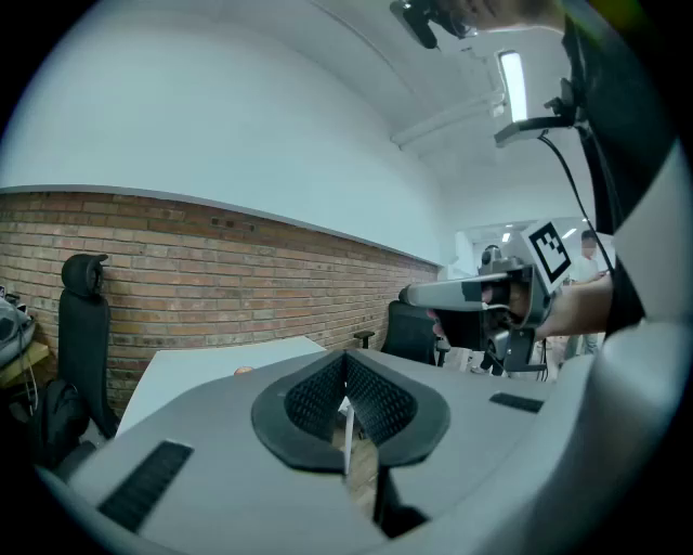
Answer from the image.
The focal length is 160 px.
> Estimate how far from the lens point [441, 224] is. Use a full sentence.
From where the picture was taken, point [441, 224] is about 275.7 cm away.
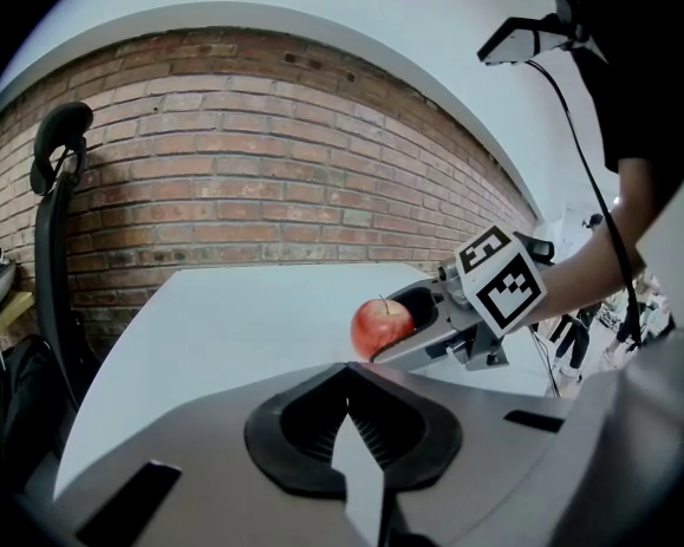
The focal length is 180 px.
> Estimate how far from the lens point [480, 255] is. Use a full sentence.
From where the picture was taken, point [480, 255] is about 14.1 cm away.
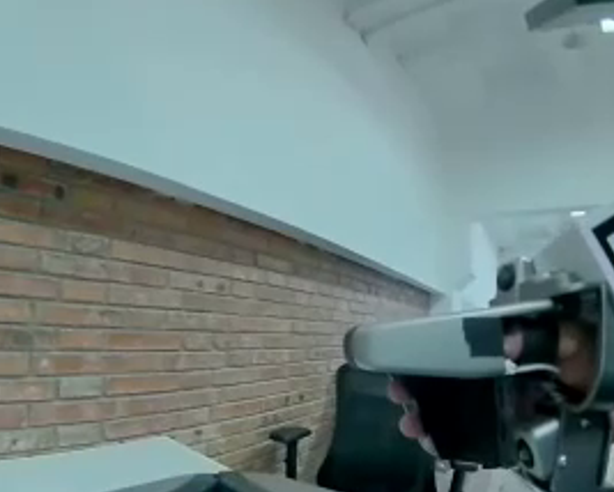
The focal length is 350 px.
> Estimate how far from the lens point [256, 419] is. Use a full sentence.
From where the picture was taken, point [256, 419] is about 115.0 cm away.
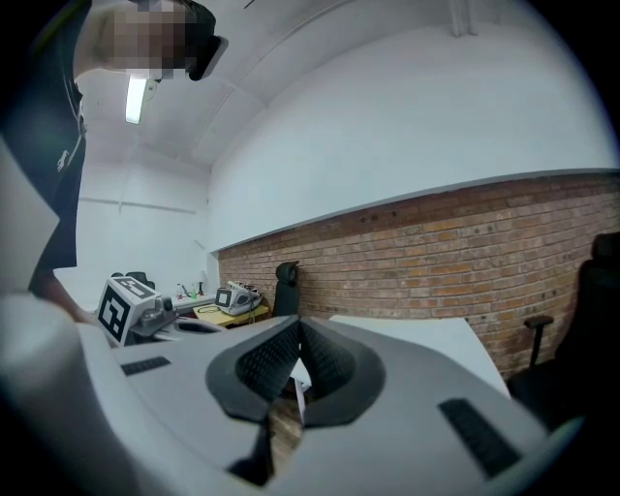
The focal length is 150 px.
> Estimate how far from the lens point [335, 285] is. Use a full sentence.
From where the picture was taken, point [335, 285] is about 100.0 cm away.
